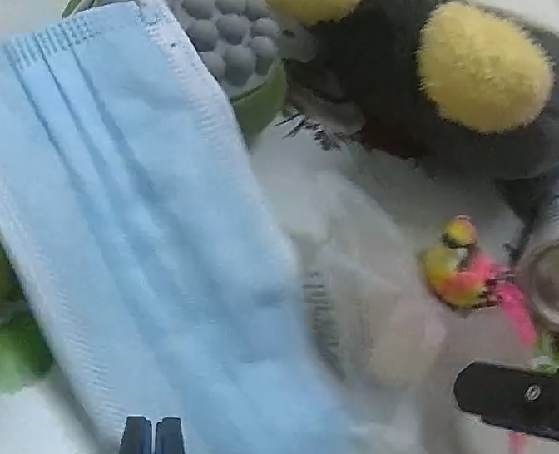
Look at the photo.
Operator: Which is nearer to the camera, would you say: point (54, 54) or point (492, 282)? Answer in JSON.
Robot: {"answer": "point (54, 54)"}
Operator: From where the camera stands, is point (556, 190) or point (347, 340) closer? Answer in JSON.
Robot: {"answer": "point (347, 340)"}
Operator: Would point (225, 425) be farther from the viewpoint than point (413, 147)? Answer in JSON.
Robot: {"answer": false}
